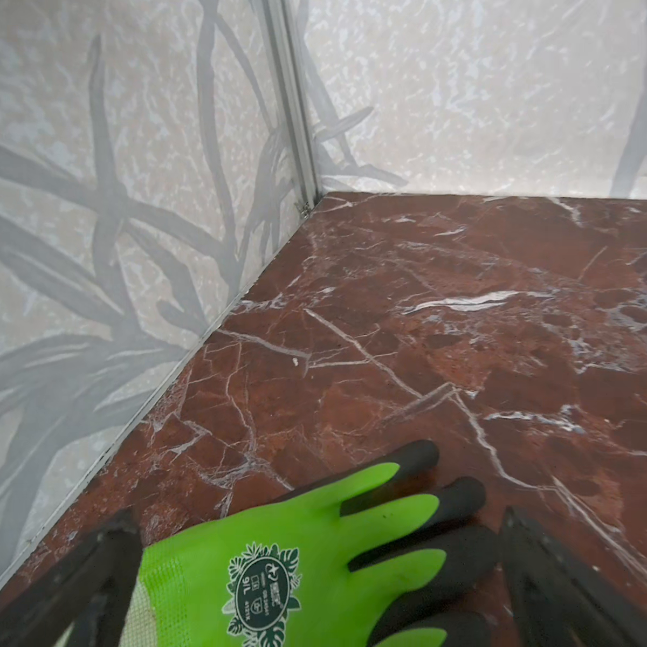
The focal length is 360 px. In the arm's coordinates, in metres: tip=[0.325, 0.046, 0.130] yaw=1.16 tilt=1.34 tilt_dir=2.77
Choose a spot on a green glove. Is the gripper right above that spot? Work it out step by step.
Green glove: pixel (329, 567)
Going straight down, the gripper lands at: (358, 635)
Error right in the picture ≈ -0.011 m
Error up in the picture ≈ 0.026 m
Picture right, in the arm's axes = (cos(yaw), sin(yaw)) = (cos(1.16), sin(1.16)) = (0.399, 0.917)
Picture up, in the arm's axes = (-sin(yaw), cos(yaw)) = (-0.917, 0.399)
Move = error right * picture right + error up * picture up = -0.011 * (0.399, 0.917) + 0.026 * (-0.917, 0.399) = (-0.028, 0.000) m
Target = tip + move = (0.325, 0.046) + (-0.028, 0.000) = (0.297, 0.046) m
Length of the move = sqrt((-0.028)^2 + 0.000^2) = 0.028 m
Lined up (within 0.02 m)? 0.028 >= 0.02, so no
